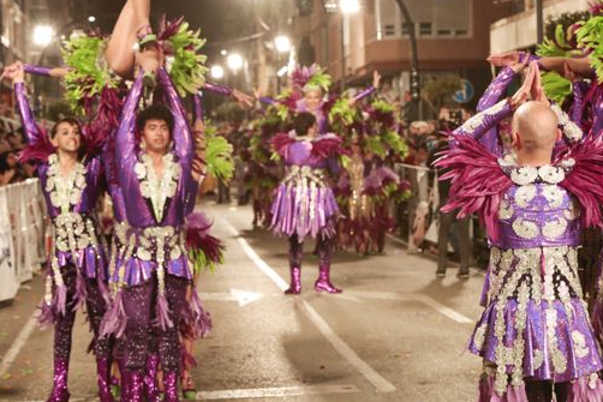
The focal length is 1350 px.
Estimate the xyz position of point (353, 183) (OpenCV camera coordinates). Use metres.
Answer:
(0.85, -0.29, 21.79)

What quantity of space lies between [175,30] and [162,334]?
2.18 m

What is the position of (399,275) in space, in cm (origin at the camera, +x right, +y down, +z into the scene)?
(136, 103, 1869)

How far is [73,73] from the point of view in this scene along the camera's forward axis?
10.0 meters

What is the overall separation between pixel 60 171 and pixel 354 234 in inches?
490

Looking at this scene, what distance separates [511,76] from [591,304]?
8.41ft

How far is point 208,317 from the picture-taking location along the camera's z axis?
992 cm

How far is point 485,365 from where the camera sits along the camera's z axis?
5992mm

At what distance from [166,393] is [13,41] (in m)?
68.2

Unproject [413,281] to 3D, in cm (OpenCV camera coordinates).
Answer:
(149, 107, 1790)

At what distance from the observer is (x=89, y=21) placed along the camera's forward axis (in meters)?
10.3

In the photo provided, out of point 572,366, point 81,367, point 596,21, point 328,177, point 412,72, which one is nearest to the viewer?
point 572,366

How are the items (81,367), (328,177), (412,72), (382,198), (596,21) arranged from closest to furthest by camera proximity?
(596,21) < (81,367) < (328,177) < (382,198) < (412,72)

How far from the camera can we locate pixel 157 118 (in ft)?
29.2

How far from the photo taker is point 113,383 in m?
10.3

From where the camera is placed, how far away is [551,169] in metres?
5.75

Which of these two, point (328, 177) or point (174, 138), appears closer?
point (174, 138)

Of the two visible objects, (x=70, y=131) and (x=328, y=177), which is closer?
(x=70, y=131)

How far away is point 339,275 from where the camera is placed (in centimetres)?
1880

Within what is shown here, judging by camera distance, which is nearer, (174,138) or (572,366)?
(572,366)

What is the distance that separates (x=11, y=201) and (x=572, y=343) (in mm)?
13007

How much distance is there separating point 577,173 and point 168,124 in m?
3.83

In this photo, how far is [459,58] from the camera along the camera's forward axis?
52.6 metres
